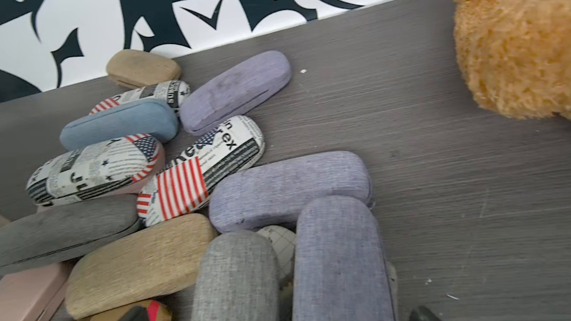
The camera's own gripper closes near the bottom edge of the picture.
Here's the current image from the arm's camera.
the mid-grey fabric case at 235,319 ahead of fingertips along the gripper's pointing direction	6.2 centimetres
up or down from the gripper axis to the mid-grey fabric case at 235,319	Down
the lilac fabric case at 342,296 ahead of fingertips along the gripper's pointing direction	6.4 centimetres
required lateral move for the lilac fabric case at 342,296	Right
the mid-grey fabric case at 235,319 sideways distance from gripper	Left by 3.2 centimetres
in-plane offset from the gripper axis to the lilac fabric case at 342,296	Right by 3.6 centimetres, down by 6.9 centimetres
